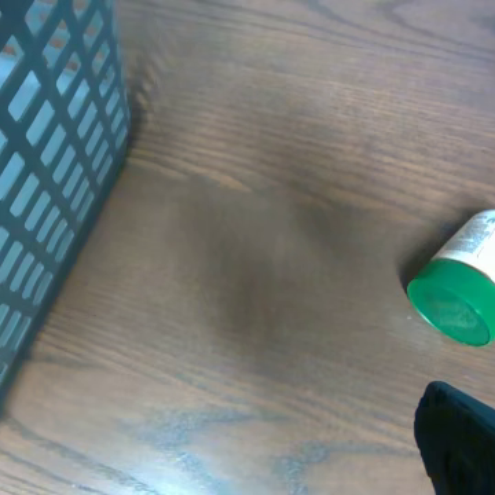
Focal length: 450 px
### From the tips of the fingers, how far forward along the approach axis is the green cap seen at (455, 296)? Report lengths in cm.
18.5

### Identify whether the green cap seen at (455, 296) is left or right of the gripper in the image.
right

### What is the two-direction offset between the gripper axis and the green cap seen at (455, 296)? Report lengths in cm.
right: 17.3, then down: 8.9

